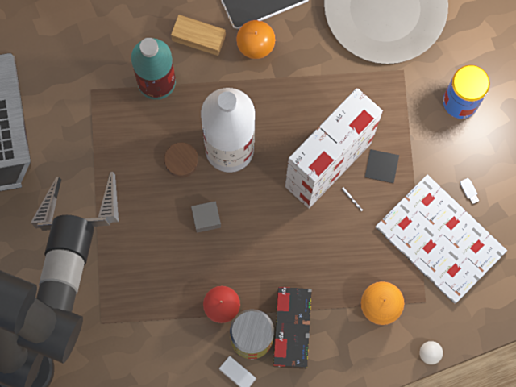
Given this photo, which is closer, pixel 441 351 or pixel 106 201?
pixel 106 201

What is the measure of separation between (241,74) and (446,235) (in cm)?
47.1

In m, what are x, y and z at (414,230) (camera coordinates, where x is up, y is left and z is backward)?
(-0.066, -0.278, -2.446)

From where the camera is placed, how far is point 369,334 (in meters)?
2.419

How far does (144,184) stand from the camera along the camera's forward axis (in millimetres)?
2471

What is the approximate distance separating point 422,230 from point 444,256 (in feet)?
0.202

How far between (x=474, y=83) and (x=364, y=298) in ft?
1.375

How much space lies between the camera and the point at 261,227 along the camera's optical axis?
96.69 inches

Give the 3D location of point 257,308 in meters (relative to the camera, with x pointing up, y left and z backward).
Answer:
(-0.202, 0.001, -2.425)

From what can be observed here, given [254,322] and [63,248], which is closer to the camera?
[63,248]

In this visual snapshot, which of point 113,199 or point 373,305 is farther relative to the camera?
point 373,305

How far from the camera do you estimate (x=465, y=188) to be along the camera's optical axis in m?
2.468

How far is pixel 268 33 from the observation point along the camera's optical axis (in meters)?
2.474

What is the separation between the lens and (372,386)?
2.399 m

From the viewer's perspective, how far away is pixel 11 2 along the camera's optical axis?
2543 mm

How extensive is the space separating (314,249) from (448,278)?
24.1 centimetres

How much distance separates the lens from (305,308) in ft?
7.833
